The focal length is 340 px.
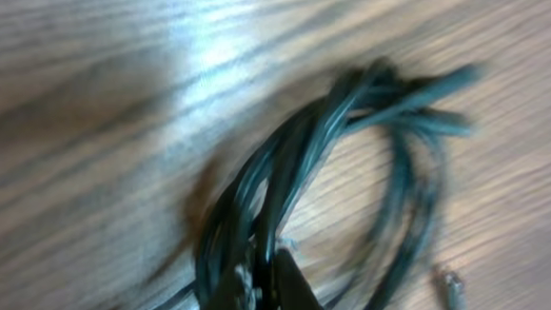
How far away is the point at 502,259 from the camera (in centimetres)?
22.7

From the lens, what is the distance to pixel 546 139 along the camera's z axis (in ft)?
0.72

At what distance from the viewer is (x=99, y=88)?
12.5 centimetres

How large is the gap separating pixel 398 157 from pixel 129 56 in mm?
136

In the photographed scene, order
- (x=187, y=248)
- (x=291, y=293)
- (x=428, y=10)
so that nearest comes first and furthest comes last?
(x=291, y=293) → (x=187, y=248) → (x=428, y=10)

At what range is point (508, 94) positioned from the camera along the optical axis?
20.1 cm

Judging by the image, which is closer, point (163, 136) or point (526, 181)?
point (163, 136)

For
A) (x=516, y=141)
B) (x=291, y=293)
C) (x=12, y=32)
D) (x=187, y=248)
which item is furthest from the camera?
(x=516, y=141)

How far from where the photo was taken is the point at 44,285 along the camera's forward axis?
0.13 m

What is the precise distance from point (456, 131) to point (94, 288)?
0.19m

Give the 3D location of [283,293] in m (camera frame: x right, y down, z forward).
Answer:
(0.002, 0.027, 0.067)

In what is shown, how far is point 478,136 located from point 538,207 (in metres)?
0.08

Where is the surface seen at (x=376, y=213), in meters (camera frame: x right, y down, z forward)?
(0.053, 0.031, 0.182)

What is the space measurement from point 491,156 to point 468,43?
6.9cm

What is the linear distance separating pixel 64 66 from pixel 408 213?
0.579 ft

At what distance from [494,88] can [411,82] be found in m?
0.06

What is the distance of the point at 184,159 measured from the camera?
14.2 centimetres

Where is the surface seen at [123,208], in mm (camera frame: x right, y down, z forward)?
(-61, 21, 137)

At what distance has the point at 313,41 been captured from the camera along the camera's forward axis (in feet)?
0.50

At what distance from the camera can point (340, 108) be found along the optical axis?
0.497 feet

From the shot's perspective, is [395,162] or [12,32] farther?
[395,162]

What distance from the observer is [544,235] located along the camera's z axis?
238 millimetres

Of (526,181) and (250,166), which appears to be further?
(526,181)
